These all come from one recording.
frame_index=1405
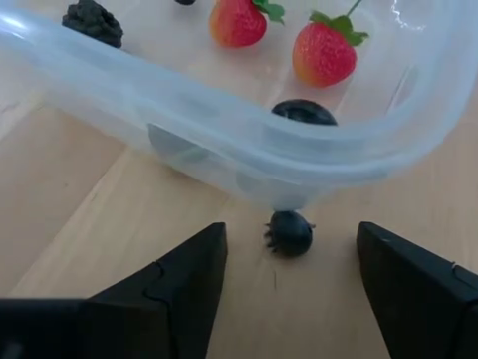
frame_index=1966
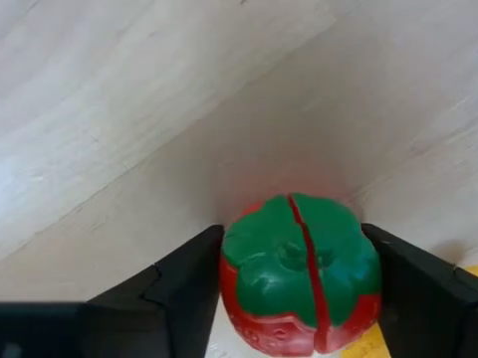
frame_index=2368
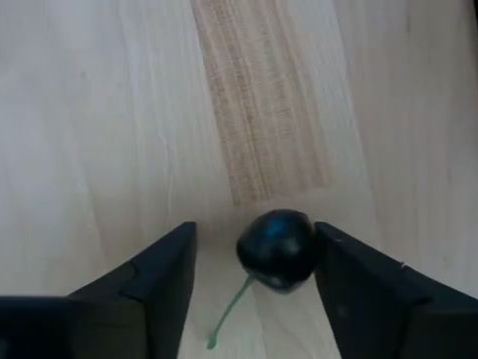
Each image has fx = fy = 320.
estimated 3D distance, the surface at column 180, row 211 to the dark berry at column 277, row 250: 4.2 cm
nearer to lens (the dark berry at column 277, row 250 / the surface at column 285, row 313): the dark berry at column 277, row 250
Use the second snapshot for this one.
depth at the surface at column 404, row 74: 9.7 cm
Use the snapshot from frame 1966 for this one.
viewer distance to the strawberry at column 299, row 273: 7.9 cm
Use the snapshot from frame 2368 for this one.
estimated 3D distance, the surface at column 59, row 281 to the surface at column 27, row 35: 9.6 cm
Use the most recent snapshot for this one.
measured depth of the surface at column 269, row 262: 9.5 cm
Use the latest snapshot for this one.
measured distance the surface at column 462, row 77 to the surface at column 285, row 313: 11.0 cm
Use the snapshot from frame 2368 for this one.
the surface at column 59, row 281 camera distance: 11.8 cm
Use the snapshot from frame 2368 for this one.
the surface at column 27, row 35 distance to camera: 12.0 cm
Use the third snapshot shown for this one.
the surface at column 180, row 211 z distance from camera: 12.0 cm
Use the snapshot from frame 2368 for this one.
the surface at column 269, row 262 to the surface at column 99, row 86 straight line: 9.0 cm
